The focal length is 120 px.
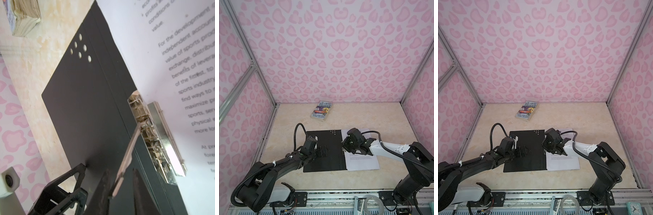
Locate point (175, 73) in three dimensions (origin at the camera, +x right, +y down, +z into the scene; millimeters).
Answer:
(56, -26, 93)

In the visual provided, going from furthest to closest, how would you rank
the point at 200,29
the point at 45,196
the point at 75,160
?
1. the point at 75,160
2. the point at 45,196
3. the point at 200,29

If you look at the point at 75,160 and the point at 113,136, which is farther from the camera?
the point at 75,160

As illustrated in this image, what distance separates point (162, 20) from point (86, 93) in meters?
0.130

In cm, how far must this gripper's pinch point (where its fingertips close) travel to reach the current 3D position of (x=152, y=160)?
5.5

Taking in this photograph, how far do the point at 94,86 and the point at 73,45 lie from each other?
66 millimetres

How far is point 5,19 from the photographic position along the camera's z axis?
39.0cm

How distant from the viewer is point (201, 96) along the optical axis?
8.4 centimetres

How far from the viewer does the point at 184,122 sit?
0.096 m

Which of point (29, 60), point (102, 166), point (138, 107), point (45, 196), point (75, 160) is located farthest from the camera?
point (29, 60)

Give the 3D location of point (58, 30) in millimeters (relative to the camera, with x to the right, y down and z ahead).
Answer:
(-76, -115, 202)

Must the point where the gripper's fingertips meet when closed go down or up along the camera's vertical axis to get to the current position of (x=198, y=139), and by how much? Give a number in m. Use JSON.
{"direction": "up", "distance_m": 0.026}

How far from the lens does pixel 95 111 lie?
0.609 feet

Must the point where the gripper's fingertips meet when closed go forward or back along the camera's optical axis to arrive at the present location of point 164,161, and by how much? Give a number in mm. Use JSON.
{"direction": "forward", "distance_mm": 25}

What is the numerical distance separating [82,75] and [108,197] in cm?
14.9

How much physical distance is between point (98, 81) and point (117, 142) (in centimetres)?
8.1

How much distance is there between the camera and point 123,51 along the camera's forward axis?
0.402 ft

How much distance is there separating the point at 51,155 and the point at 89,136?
272 millimetres

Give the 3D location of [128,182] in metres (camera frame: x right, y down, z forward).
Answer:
(0.031, 0.102, 0.171)

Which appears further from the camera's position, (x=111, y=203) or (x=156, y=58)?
(x=111, y=203)

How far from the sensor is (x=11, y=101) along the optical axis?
0.603 m

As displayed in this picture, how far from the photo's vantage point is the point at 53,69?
25.0 centimetres

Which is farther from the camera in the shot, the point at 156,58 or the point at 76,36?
the point at 76,36

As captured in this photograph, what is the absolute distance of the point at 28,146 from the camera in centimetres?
59.6

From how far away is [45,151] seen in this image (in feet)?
1.510

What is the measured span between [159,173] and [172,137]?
4.8 cm

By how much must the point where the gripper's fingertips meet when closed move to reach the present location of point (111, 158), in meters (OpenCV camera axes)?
(-0.003, 0.022, 0.092)
